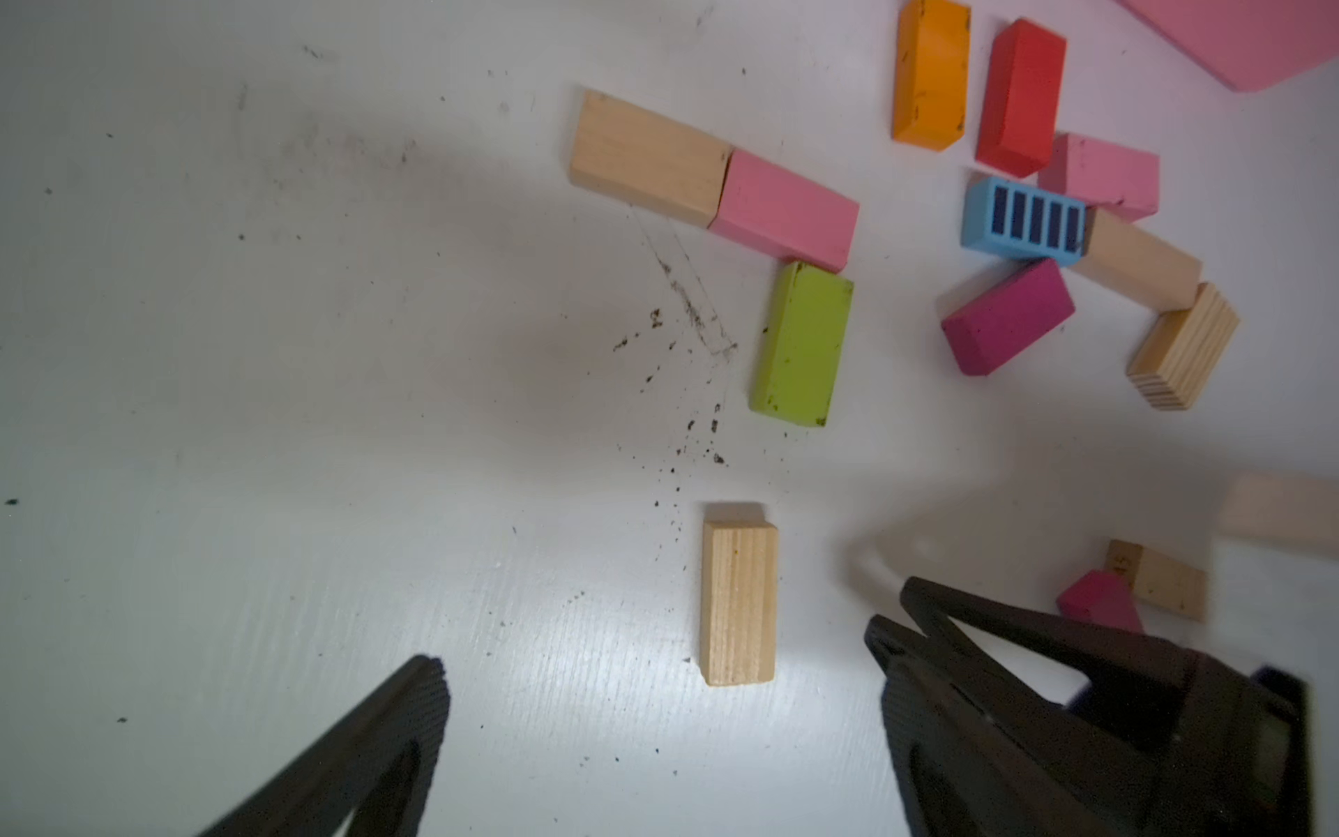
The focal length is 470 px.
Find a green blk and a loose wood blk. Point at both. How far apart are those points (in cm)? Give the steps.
Green blk: pixel (801, 347), depth ~ 19.2 cm
Loose wood blk: pixel (739, 601), depth ~ 18.9 cm
Difference in the image plane ~ 10.0 cm
Depth difference = 19.2 - 18.9 = 0.3 cm
Distance = sqrt(difference in the image plane**2 + depth difference**2) = sqrt(10.0**2 + 0.3**2) = 10.0 cm
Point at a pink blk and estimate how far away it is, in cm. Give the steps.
Position in the image: (785, 207)
Opposite edges: (723, 189), (851, 241)
Size in pixels = sqrt((851 - 723)**2 + (241 - 189)**2) = 138 px
Physical size ~ 5.8 cm
Depth = focal length * physical size / size in pixels = 470 * 5.8 / 138 = 19.8 cm
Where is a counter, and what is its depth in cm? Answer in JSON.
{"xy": [289, 435], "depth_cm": 16.6}
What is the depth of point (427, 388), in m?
0.175
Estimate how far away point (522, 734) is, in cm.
18.2
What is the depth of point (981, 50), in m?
0.229
